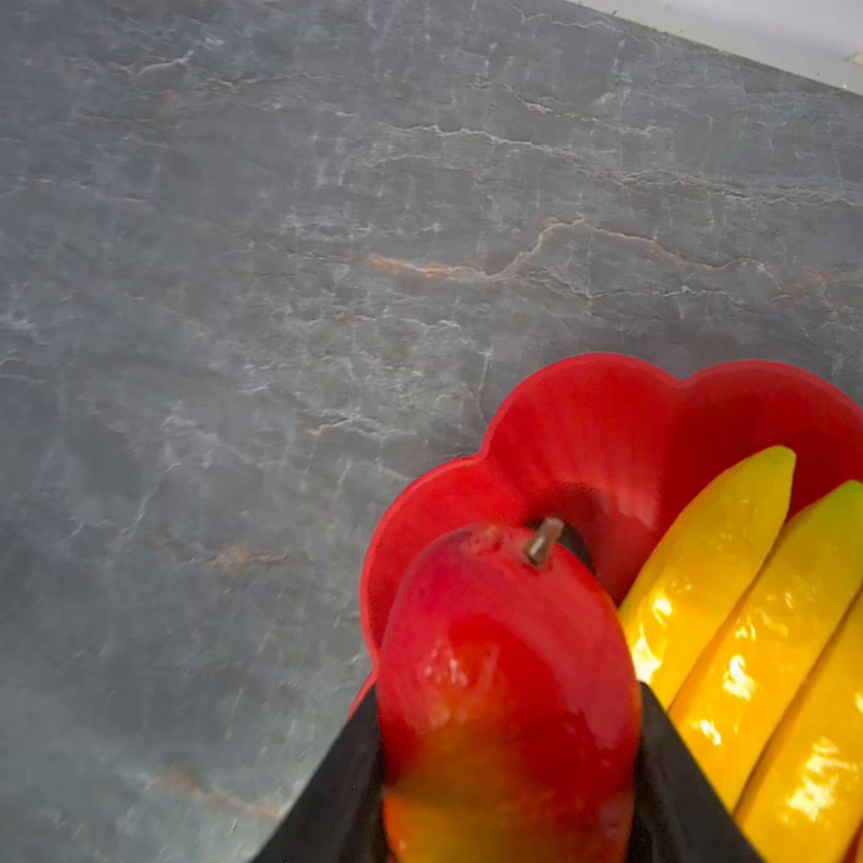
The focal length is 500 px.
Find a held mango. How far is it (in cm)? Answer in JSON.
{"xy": [501, 615], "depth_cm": 7.1}
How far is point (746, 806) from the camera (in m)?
0.184
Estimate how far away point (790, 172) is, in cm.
27.1
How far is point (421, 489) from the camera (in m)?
0.207
